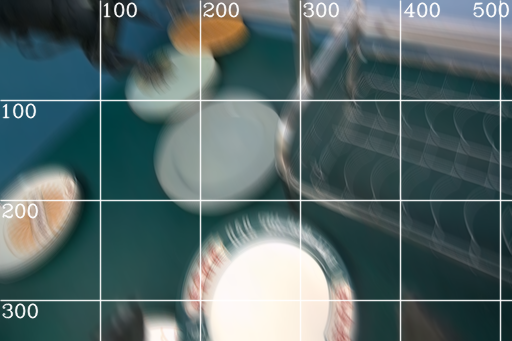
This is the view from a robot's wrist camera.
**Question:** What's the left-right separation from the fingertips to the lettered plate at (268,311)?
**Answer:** 0.6 cm right.

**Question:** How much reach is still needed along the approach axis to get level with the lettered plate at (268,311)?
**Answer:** 14.3 cm.

